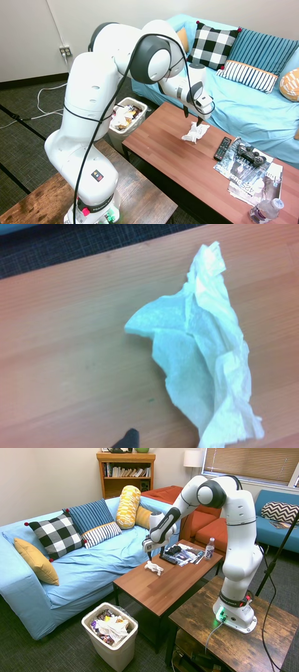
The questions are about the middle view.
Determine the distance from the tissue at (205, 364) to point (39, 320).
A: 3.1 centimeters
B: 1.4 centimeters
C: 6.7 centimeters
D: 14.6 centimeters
D
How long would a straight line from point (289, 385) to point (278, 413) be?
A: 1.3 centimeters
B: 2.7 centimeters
B
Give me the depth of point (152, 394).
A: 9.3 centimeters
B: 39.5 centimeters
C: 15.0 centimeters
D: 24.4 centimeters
D
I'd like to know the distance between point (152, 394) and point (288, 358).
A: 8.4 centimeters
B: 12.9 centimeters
B
